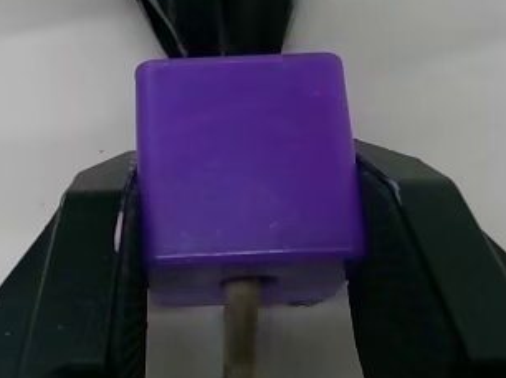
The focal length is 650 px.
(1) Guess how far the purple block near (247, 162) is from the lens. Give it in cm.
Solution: Approximately 8.1 centimeters
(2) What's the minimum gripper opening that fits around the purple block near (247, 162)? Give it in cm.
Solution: Approximately 2.7 centimeters
